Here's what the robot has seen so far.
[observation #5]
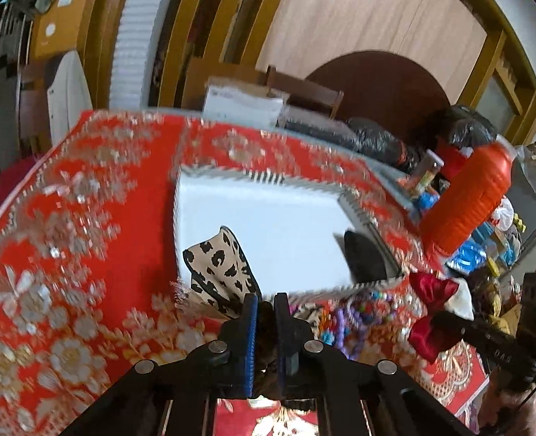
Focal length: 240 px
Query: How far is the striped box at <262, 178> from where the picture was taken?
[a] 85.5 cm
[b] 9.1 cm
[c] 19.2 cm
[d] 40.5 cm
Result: [d] 40.5 cm
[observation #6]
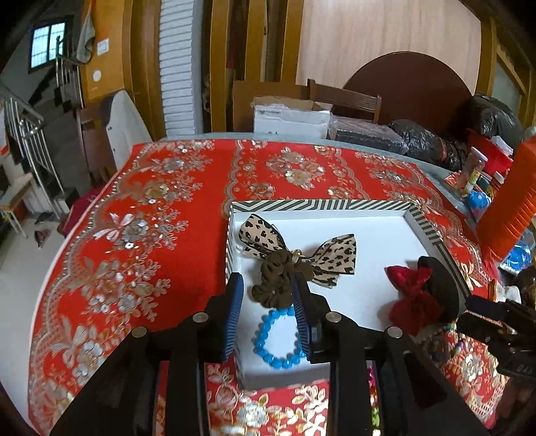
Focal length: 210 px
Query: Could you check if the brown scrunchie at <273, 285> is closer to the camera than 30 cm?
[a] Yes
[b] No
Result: [a] Yes
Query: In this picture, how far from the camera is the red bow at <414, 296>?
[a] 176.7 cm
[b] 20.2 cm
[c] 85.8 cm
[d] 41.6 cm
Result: [b] 20.2 cm
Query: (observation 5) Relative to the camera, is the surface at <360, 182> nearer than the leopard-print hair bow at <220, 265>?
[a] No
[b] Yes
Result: [a] No
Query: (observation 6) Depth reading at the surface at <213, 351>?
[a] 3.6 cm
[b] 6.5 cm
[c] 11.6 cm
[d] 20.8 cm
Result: [b] 6.5 cm
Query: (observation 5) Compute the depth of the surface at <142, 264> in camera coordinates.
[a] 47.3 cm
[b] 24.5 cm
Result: [b] 24.5 cm
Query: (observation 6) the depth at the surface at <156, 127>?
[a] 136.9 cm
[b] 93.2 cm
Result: [b] 93.2 cm
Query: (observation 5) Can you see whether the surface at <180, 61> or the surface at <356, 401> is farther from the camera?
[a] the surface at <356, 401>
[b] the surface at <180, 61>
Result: [b] the surface at <180, 61>
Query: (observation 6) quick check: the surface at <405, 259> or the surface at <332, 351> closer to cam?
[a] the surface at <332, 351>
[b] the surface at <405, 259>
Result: [a] the surface at <332, 351>
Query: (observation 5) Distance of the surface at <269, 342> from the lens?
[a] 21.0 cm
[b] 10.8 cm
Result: [b] 10.8 cm
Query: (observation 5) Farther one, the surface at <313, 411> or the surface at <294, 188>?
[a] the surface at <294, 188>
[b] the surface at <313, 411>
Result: [a] the surface at <294, 188>
